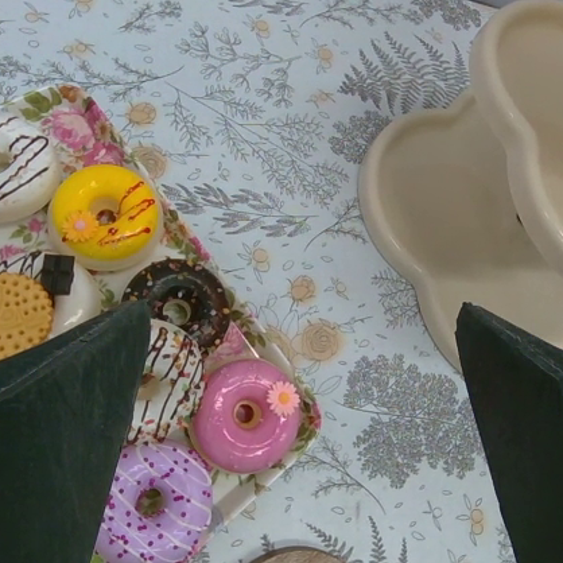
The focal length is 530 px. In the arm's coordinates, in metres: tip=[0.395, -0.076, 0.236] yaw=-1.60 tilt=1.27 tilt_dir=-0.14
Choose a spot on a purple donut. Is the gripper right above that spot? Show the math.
Purple donut: pixel (159, 503)
Going straight down, the gripper lands at: (208, 390)
Error right in the picture ≈ -0.020 m
Error up in the picture ≈ -0.061 m
Picture right, in the arm's axes = (cos(yaw), sin(yaw)) = (cos(-1.60), sin(-1.60)) = (-0.029, -1.000)
Picture up, in the arm's axes = (-sin(yaw), cos(yaw)) = (1.000, -0.029)
Move = error right × picture right + error up × picture up = -0.020 × (-0.029, -1.000) + (-0.061) × (1.000, -0.029) = (-0.060, 0.022) m
Target = tip + move = (0.395, -0.076) + (-0.060, 0.022) = (0.335, -0.054) m
Length of the move = √((-0.060)² + 0.022²) = 0.064 m
Lined up (within 0.02 m)? 0.064 ≥ 0.02, so no
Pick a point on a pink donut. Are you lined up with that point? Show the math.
Pink donut: pixel (236, 430)
Going straight down, the gripper lands at: (208, 390)
Error right in the picture ≈ 0.019 m
Error up in the picture ≈ -0.021 m
Picture right, in the arm's axes = (cos(yaw), sin(yaw)) = (cos(-1.60), sin(-1.60)) = (-0.029, -1.000)
Picture up, in the arm's axes = (-sin(yaw), cos(yaw)) = (1.000, -0.029)
Move = error right × picture right + error up × picture up = 0.019 × (-0.029, -1.000) + (-0.021) × (1.000, -0.029) = (-0.022, -0.018) m
Target = tip + move = (0.395, -0.076) + (-0.022, -0.018) = (0.373, -0.094) m
Length of the move = √((-0.022)² + (-0.018)²) = 0.028 m
Lined up (within 0.02 m)? 0.028 ≥ 0.02, so no
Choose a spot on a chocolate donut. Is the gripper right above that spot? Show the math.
Chocolate donut: pixel (186, 295)
Going straight down, the gripper lands at: (208, 390)
Error right in the picture ≈ -0.017 m
Error up in the picture ≈ 0.057 m
Picture right, in the arm's axes = (cos(yaw), sin(yaw)) = (cos(-1.60), sin(-1.60)) = (-0.029, -1.000)
Picture up, in the arm's axes = (-sin(yaw), cos(yaw)) = (1.000, -0.029)
Move = error right × picture right + error up × picture up = -0.017 × (-0.029, -1.000) + 0.057 × (1.000, -0.029) = (0.057, 0.015) m
Target = tip + move = (0.395, -0.076) + (0.057, 0.015) = (0.452, -0.061) m
Length of the move = √(0.057² + 0.015²) = 0.059 m
Lined up (within 0.02 m)? 0.059 ≥ 0.02, so no
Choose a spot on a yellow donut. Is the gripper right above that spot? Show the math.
Yellow donut: pixel (105, 210)
Going straight down, the gripper lands at: (208, 390)
Error right in the picture ≈ -0.070 m
Error up in the picture ≈ 0.105 m
Picture right, in the arm's axes = (cos(yaw), sin(yaw)) = (cos(-1.60), sin(-1.60)) = (-0.029, -1.000)
Picture up, in the arm's axes = (-sin(yaw), cos(yaw)) = (1.000, -0.029)
Move = error right × picture right + error up × picture up = -0.070 × (-0.029, -1.000) + 0.105 × (1.000, -0.029) = (0.107, 0.067) m
Target = tip + move = (0.395, -0.076) + (0.107, 0.067) = (0.502, -0.009) m
Length of the move = √(0.107² + 0.067²) = 0.126 m
Lined up (within 0.02 m)? 0.126 ≥ 0.02, so no
